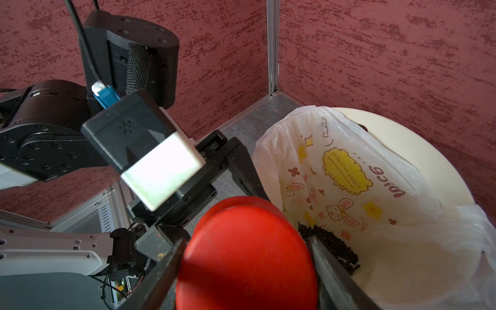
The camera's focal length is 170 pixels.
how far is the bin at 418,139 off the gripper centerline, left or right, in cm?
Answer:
25.6 centimeters right
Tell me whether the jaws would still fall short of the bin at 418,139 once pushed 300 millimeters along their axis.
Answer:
nope
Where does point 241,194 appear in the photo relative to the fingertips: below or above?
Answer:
above
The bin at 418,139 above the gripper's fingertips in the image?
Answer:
yep
